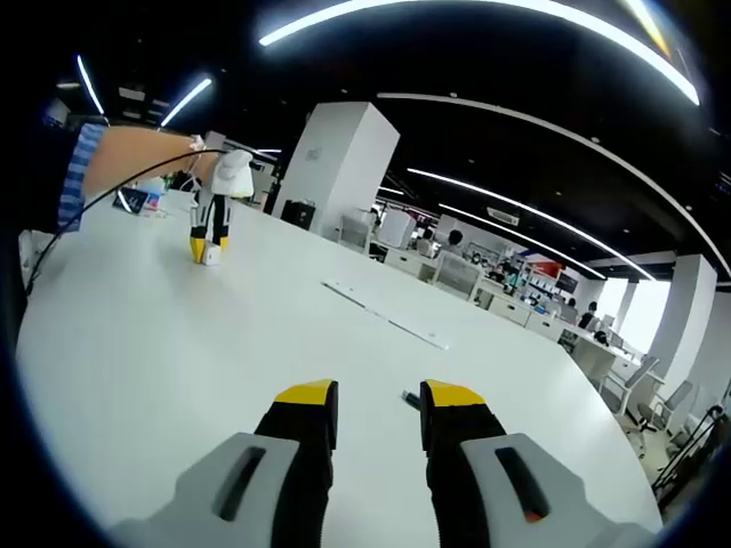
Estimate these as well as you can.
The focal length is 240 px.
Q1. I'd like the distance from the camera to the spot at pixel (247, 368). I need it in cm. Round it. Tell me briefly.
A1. The distance from the camera to the spot at pixel (247, 368) is 19 cm.

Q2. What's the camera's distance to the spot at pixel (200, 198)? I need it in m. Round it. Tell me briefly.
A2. Seen from the camera, the spot at pixel (200, 198) lies at a depth of 0.30 m.

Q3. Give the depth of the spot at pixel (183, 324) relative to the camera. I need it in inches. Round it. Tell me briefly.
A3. The distance between the lens and the spot at pixel (183, 324) is 8 in.

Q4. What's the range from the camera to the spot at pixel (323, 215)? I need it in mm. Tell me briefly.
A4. In camera coordinates, the spot at pixel (323, 215) has a depth of 3020 mm.

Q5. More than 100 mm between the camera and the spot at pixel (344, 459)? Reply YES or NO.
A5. YES

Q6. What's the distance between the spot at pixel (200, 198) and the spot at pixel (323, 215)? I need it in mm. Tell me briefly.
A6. Between the spot at pixel (200, 198) and the spot at pixel (323, 215), the distance is 2841 mm.

